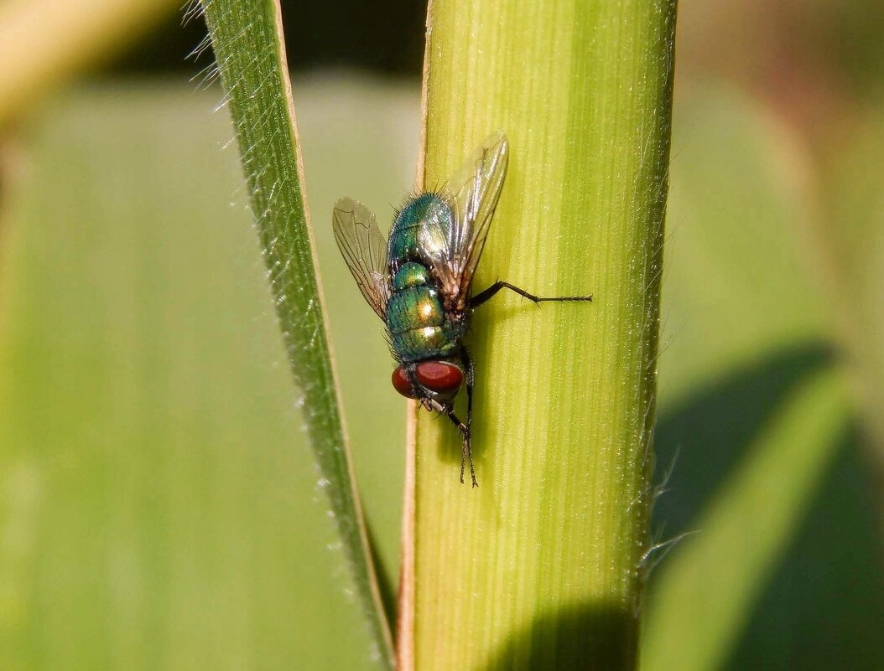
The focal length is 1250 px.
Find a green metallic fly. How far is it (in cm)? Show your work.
Location: (430, 281)
Opposite edges: (462, 479), (491, 135)
Apparent size = sqrt((491 - 462)**2 + (479 - 135)**2) = 345 px
Real size ~ 1.4 cm
Distance from the camera = focal length * real size / apparent size = 1250 * 1.4 / 345 = 5.1 cm
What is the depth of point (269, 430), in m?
0.066
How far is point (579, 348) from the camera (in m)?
0.039
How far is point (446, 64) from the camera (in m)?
0.039
